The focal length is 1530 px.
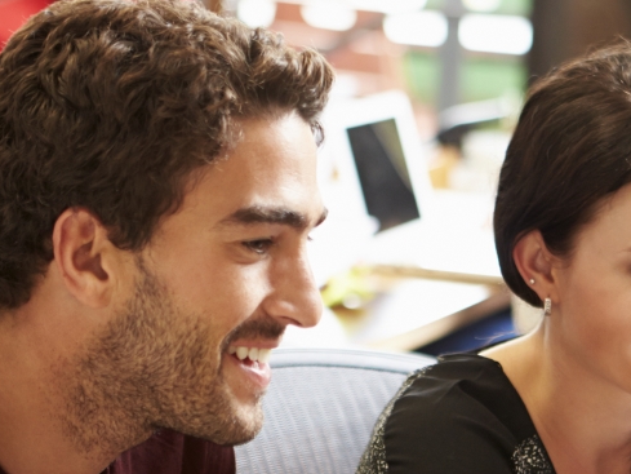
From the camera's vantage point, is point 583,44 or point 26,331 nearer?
point 26,331

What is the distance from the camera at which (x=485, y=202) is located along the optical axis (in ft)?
12.3

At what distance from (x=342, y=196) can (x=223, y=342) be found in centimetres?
203

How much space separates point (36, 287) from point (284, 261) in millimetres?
181

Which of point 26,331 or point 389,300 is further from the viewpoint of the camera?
point 389,300

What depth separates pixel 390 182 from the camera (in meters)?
3.35

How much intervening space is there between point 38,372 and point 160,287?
11 centimetres

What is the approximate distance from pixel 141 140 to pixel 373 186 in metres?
2.20

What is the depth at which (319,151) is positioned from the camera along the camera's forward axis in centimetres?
124

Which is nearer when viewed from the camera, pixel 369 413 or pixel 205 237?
pixel 205 237

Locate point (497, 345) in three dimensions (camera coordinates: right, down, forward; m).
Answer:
(0.18, 0.11, 1.50)

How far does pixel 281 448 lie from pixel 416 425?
0.20 m

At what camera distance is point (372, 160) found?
330 cm

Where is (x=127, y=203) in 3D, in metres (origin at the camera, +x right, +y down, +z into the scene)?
(-0.13, -0.02, 1.12)

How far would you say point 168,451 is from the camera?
1.27 meters

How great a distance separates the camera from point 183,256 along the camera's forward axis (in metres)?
1.13

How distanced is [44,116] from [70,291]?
5.0 inches

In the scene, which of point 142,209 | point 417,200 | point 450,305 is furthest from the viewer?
point 417,200

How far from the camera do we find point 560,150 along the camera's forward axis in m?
1.37

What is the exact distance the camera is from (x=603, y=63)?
55.9 inches

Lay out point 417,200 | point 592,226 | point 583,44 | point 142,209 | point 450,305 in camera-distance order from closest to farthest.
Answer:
point 142,209, point 592,226, point 450,305, point 417,200, point 583,44

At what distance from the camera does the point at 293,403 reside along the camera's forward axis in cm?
149

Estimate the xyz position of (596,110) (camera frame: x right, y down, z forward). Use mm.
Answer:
(250, -113, 1358)
